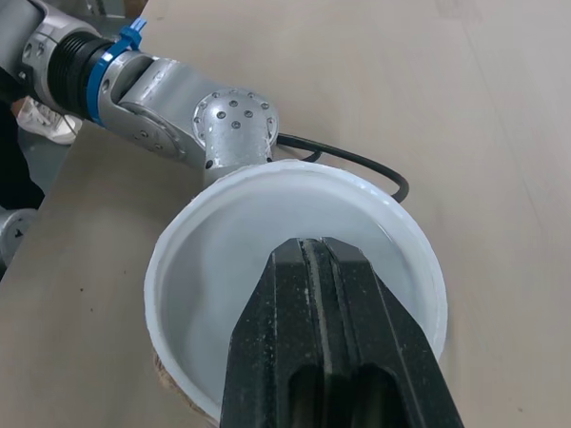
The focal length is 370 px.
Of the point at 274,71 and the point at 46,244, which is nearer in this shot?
the point at 46,244

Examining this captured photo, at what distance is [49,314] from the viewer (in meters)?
0.219

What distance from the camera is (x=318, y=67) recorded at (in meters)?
0.370

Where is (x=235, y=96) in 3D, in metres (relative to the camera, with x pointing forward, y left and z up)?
(0.228, 0.031, 0.072)

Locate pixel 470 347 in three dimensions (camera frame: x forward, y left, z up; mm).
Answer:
(234, -116, -84)

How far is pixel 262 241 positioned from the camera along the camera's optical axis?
0.333 feet

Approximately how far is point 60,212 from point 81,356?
105 millimetres

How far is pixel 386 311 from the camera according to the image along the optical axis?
65mm

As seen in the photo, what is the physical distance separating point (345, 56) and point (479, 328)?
28.3cm

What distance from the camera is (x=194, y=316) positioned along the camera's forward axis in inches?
3.66

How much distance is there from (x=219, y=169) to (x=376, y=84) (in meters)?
0.226

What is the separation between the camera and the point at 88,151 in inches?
11.42

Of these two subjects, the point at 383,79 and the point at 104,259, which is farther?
the point at 383,79

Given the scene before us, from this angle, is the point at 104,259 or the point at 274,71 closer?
the point at 104,259

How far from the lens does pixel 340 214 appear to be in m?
0.100

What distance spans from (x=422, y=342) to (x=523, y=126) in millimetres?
371

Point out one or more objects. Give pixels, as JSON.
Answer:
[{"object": "white lid", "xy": [259, 271]}]

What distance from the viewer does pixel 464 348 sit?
23.4 cm
